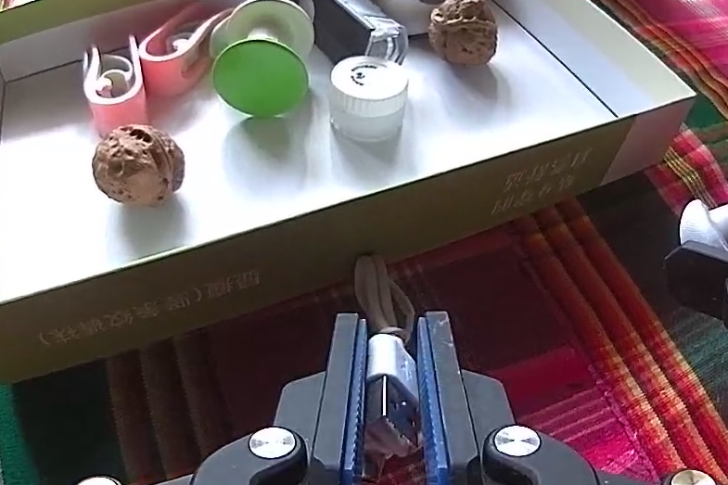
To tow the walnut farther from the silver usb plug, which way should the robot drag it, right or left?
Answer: Left.
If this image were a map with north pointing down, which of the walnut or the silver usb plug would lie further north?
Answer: The silver usb plug.
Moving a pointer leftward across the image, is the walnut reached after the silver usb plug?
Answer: Yes.
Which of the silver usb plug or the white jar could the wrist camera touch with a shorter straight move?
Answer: The silver usb plug.
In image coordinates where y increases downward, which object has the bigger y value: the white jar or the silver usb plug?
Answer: The silver usb plug.
